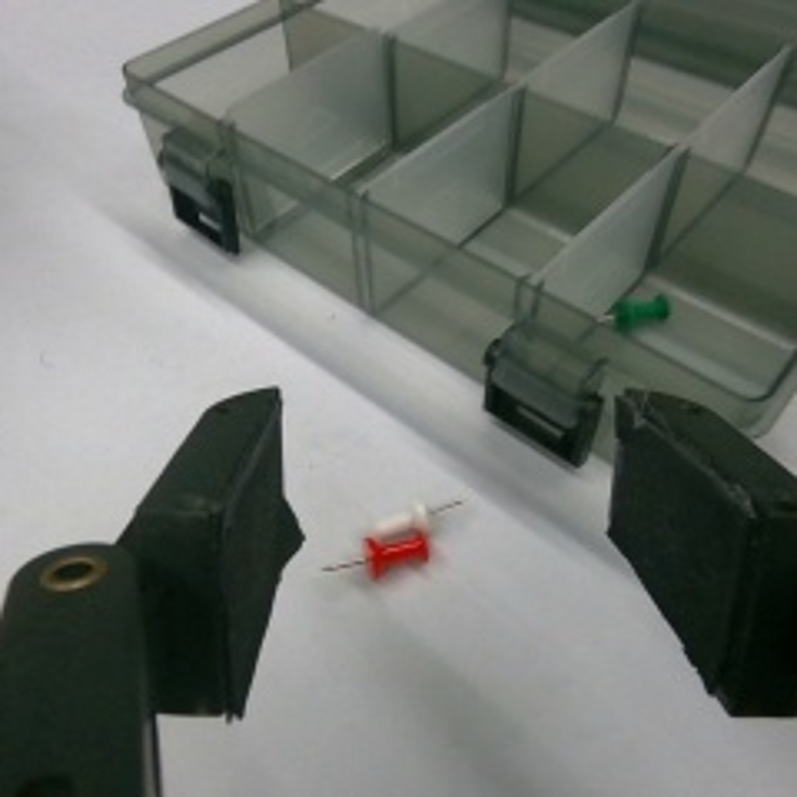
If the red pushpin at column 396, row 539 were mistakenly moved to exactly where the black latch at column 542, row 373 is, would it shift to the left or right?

Right.

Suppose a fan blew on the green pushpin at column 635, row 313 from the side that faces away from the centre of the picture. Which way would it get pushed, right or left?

Left.

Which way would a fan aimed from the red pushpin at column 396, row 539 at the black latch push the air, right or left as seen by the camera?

Right.

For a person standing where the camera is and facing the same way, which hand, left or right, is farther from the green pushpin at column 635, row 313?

Left.

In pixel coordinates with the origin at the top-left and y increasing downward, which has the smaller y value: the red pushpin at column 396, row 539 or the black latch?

The black latch.

